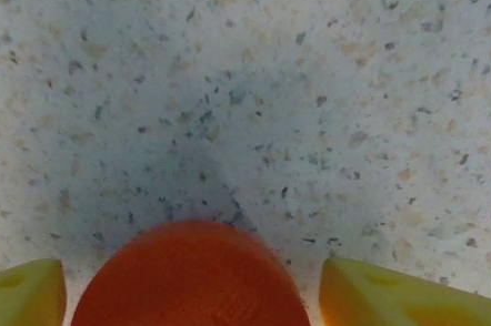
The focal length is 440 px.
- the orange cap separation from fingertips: 0.008 m.
